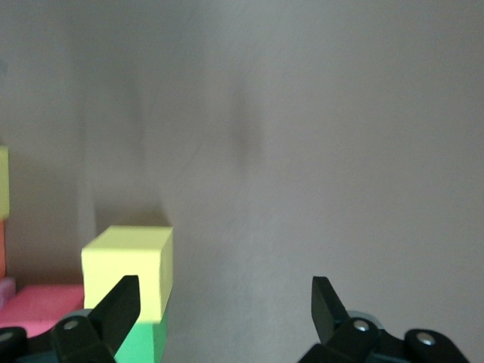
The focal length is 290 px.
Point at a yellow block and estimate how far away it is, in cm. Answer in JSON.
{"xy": [4, 150], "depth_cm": 25.8}
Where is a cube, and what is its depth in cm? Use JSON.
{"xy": [144, 345], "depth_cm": 22.6}
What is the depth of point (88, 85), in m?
0.259
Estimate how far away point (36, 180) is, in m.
0.266
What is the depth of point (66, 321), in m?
0.104
